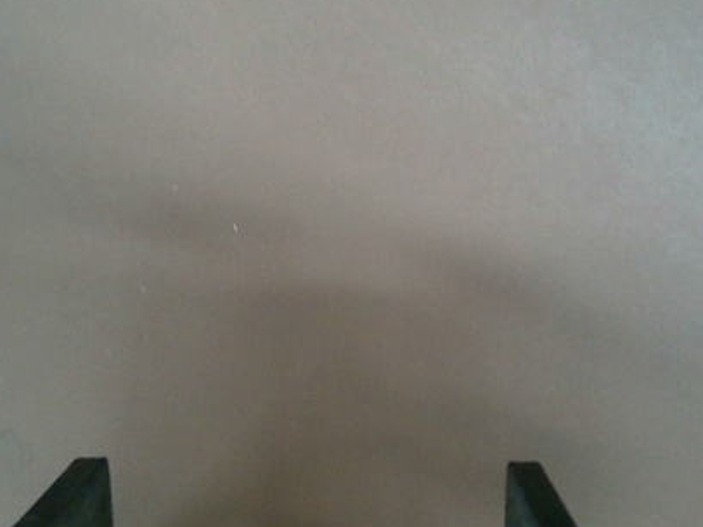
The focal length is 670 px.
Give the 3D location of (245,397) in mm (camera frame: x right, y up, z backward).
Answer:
(-58, -73, -369)

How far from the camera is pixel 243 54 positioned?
314 millimetres

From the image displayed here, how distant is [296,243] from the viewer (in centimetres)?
34.3

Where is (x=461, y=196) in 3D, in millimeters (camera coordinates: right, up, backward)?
(55, 34, -338)

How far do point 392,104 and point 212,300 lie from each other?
136 millimetres

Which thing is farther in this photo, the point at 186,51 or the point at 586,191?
the point at 586,191

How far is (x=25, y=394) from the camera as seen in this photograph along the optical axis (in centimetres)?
36.4

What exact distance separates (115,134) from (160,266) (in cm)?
6.9

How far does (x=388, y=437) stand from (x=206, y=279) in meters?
0.135

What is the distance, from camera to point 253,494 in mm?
388

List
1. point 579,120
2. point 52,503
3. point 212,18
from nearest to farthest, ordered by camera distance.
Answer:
point 52,503, point 212,18, point 579,120

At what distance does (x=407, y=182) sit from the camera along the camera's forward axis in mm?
335

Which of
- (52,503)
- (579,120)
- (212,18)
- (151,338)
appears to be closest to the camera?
(52,503)

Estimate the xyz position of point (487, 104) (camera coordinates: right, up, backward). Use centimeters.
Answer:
(6.6, 7.7, -32.5)

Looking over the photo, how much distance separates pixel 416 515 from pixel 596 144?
232 mm

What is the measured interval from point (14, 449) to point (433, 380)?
23.6 centimetres

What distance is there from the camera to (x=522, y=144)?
33.1 cm

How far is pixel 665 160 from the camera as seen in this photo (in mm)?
336

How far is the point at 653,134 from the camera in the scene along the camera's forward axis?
33.2cm

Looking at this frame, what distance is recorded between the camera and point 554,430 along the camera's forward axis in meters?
0.382

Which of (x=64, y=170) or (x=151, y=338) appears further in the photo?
(x=151, y=338)

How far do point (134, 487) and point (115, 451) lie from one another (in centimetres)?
2.5
